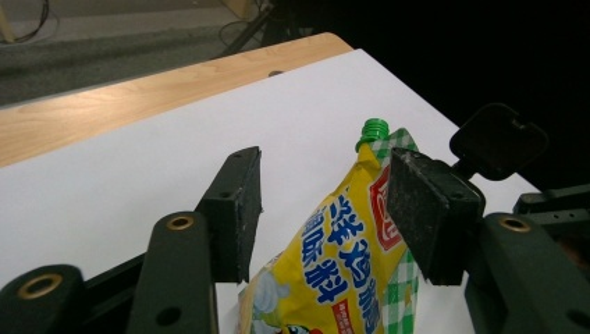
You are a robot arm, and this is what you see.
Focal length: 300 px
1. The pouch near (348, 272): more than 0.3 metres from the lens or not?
Nope
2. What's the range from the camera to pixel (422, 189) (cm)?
8 centimetres
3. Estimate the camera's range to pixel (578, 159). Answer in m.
0.84 metres
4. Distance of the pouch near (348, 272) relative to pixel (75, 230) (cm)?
23 centimetres
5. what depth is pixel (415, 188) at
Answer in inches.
3 inches
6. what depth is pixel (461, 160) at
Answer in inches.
14 inches
